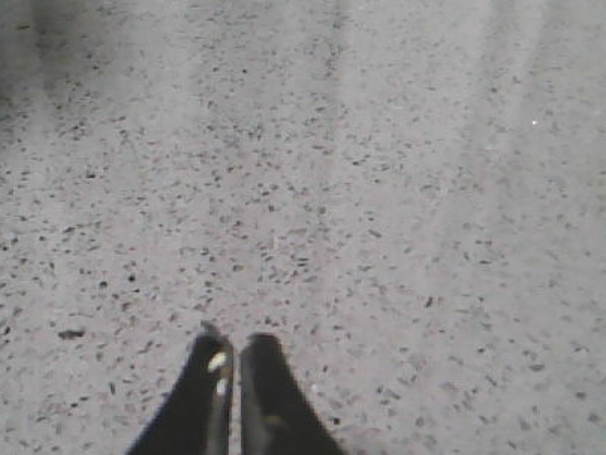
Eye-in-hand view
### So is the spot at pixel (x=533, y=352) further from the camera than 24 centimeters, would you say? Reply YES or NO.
NO

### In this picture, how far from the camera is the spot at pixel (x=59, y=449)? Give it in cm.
15.0

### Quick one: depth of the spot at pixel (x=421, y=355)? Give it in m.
0.176

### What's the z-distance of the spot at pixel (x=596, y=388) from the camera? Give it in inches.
6.8

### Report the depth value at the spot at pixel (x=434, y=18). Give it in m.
0.326

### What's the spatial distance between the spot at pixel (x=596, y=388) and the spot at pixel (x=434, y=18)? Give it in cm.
19.9

